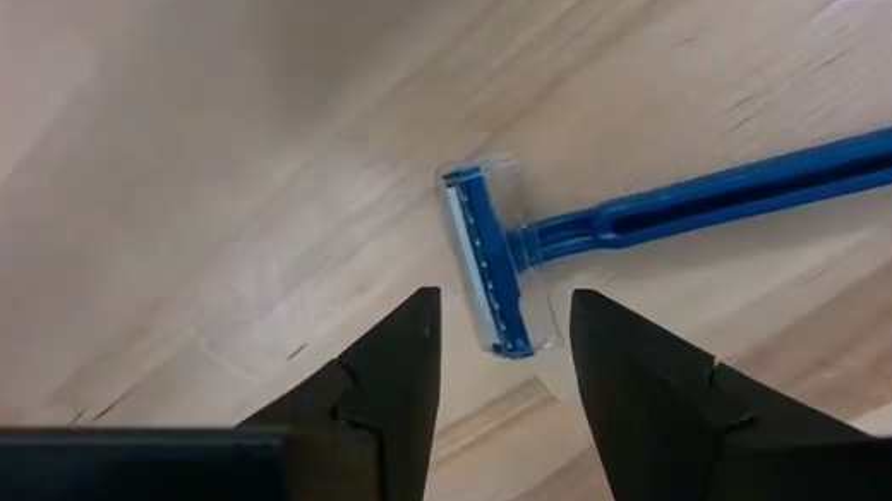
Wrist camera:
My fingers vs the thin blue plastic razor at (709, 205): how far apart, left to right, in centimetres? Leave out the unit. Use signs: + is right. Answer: 4.2
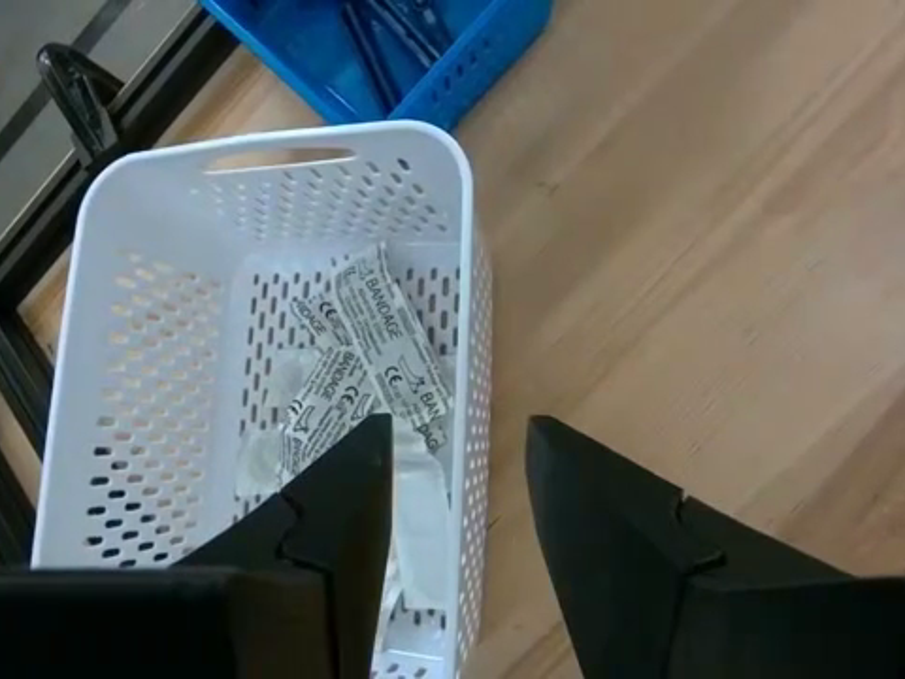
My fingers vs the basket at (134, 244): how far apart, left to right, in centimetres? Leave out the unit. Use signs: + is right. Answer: -11.6
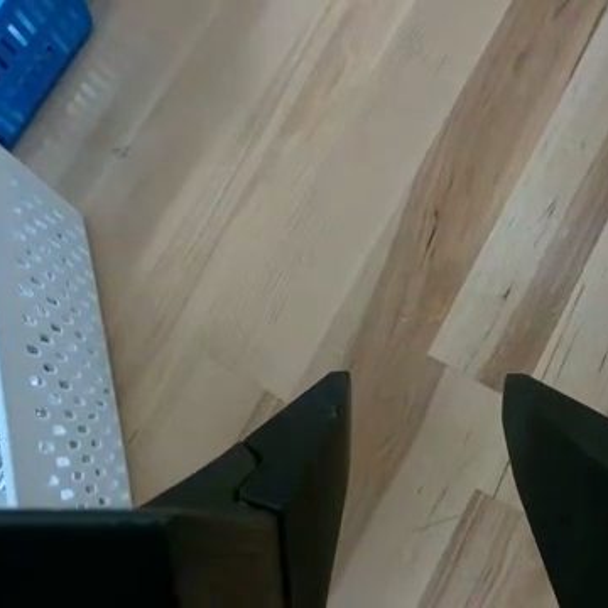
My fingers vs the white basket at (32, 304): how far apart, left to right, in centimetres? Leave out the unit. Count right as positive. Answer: -13.2
